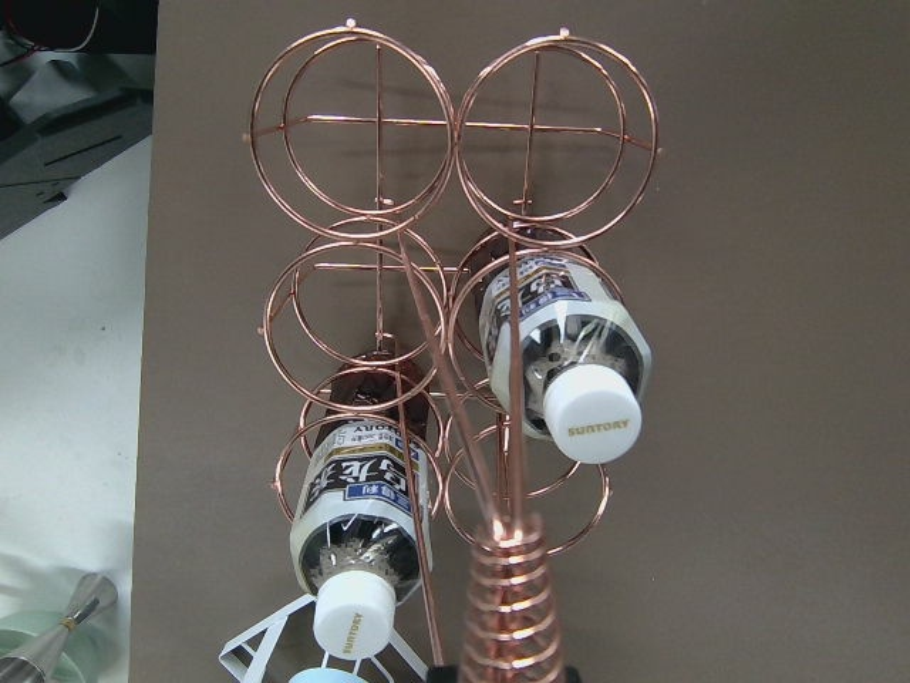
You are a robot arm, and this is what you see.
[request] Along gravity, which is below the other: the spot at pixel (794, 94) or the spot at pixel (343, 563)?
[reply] the spot at pixel (794, 94)
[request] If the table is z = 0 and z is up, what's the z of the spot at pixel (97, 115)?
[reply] about 2.3 centimeters
